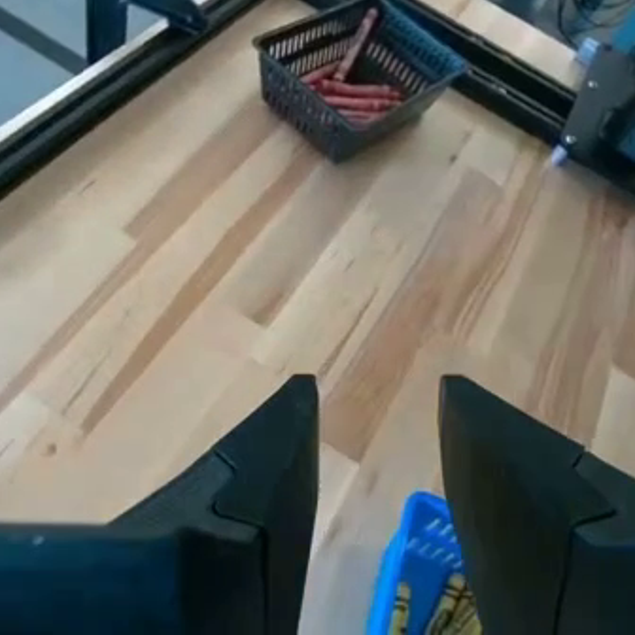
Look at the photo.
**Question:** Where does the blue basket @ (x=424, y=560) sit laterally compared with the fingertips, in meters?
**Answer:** 0.041 m right

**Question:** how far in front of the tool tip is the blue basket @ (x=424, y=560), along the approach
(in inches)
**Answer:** about 6.5 in

